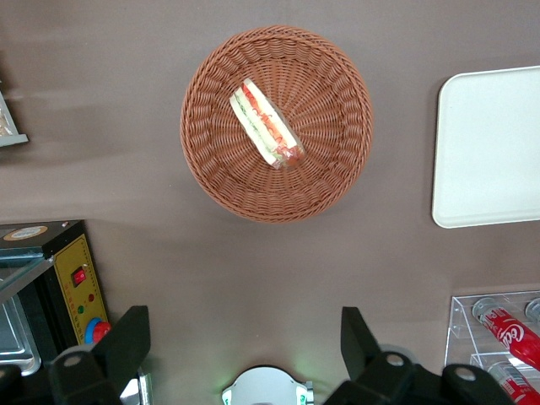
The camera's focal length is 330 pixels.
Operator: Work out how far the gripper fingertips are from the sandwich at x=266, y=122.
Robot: 33.3 centimeters
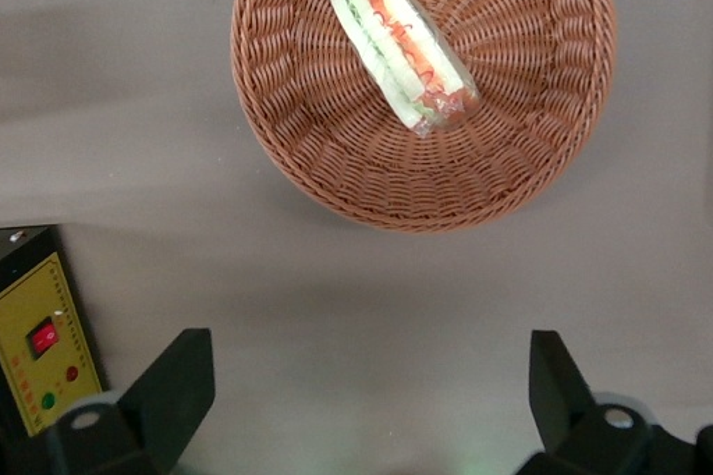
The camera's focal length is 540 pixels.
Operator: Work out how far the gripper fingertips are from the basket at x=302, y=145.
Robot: 31.1 centimeters
